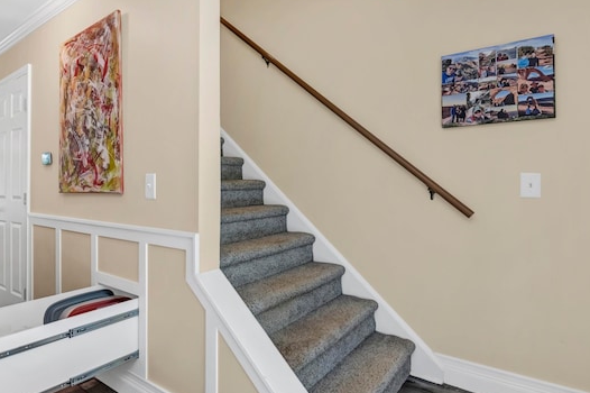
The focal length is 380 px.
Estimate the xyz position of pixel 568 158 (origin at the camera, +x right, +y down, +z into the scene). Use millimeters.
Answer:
(1298, -177, 1875)

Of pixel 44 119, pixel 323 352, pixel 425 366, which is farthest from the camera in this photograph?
pixel 44 119

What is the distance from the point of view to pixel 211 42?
1755 mm

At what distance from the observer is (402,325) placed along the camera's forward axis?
2.31 m

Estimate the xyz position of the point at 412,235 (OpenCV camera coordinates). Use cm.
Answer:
(69, 23, 228)

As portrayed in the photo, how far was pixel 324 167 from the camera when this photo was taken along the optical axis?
104 inches

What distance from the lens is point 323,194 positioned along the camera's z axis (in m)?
2.65

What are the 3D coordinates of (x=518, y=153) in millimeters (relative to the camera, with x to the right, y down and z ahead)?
(1131, -217, 1986)

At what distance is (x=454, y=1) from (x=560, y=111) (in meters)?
0.81

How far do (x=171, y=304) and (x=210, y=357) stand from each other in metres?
0.34

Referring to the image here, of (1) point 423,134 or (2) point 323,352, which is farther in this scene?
(1) point 423,134

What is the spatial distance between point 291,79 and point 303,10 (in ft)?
1.63

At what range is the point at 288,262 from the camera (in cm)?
243

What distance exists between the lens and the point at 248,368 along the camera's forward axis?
1.50 metres

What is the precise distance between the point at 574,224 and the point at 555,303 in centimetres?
40

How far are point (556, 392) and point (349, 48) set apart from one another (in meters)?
2.23

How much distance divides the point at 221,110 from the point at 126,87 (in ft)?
4.33

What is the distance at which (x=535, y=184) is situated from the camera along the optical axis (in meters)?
1.95

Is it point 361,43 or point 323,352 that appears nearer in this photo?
point 323,352

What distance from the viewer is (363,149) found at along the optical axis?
2.46 meters

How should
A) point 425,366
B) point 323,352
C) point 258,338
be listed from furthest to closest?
point 425,366 > point 323,352 > point 258,338

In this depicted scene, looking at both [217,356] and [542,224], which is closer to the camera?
[217,356]

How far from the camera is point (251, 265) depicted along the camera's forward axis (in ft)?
6.99
